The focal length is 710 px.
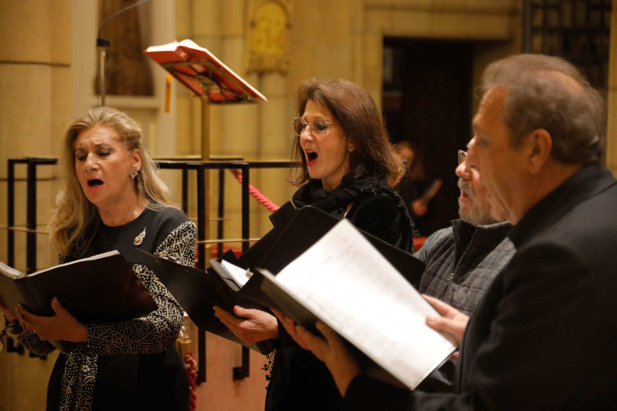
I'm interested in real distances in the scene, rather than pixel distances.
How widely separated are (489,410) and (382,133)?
1.25m

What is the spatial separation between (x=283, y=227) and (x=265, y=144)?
14.5ft

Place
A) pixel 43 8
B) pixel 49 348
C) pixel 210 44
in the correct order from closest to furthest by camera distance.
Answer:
1. pixel 49 348
2. pixel 43 8
3. pixel 210 44

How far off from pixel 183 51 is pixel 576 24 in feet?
14.5

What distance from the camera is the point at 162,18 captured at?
20.4 feet

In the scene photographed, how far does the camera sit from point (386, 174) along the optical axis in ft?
7.39

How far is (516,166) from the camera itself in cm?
126

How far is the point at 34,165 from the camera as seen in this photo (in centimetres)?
370

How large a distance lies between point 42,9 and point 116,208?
223 cm

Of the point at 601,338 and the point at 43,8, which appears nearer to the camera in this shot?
the point at 601,338

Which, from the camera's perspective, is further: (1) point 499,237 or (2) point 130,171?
(2) point 130,171

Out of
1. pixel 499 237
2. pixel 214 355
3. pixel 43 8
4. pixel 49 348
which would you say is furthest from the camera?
pixel 43 8

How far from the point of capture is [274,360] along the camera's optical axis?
2.22 meters

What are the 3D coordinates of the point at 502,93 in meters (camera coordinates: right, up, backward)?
(0.35, 0.20, -1.28)

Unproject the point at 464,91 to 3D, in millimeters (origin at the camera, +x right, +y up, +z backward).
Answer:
(1761, 1292, -8008)

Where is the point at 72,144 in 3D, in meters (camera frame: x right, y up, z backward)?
(-0.87, 0.22, -2.60)

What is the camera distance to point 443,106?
316 inches

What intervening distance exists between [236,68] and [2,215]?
2.73m

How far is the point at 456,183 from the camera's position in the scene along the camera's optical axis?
7.80m

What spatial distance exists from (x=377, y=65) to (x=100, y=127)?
15.5ft

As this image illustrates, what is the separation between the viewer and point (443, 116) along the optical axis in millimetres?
8023

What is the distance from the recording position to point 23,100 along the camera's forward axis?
418 cm

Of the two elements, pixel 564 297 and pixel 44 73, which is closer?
pixel 564 297
